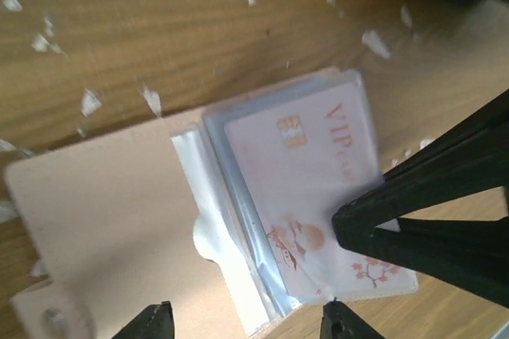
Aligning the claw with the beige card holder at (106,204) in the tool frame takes 5 centimeters to the left and 1 centimeter up.
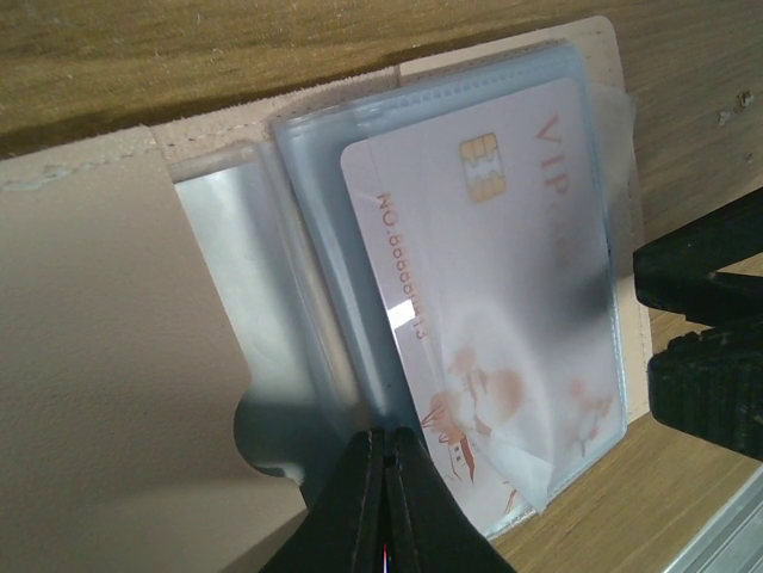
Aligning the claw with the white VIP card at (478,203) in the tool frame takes 2 centimeters to the right and 5 centimeters up.
